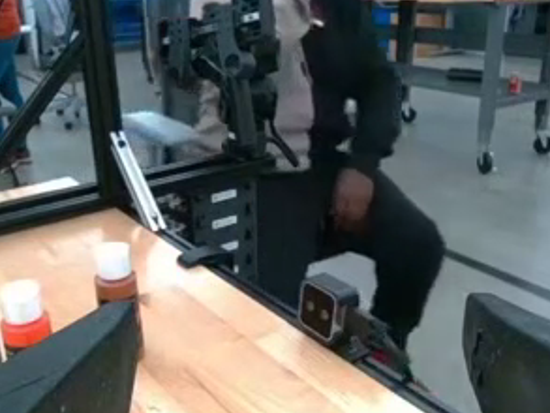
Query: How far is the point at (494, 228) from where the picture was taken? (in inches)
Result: Maybe 102 in.
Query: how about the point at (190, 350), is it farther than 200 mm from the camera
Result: yep
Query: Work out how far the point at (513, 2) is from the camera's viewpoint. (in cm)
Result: I'd estimate 305 cm.
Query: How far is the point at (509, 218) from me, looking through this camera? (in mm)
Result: It's 2697 mm away.
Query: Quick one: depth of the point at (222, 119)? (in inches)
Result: 37 in or so.
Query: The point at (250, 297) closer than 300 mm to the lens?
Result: nope
